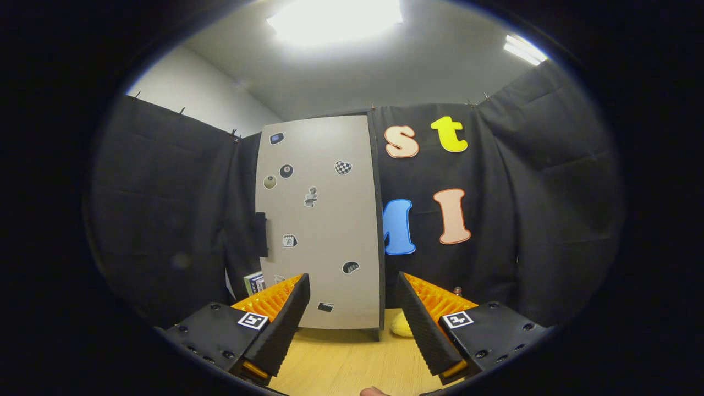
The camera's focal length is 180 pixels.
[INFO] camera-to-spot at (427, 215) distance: 828 mm
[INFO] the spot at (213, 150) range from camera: 965 mm
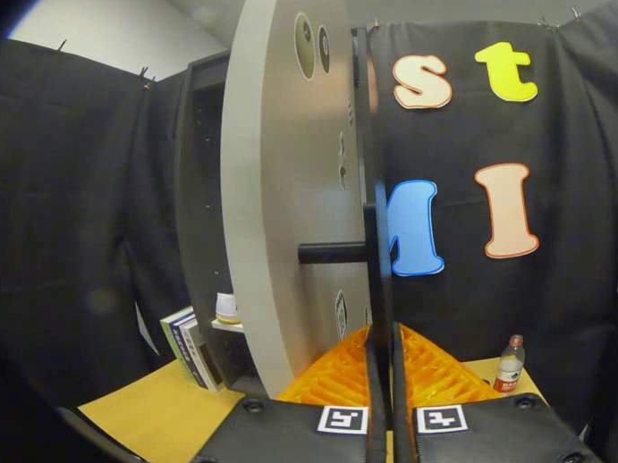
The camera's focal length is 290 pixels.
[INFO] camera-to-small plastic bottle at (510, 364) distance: 462 mm
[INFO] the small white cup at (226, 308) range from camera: 558 mm
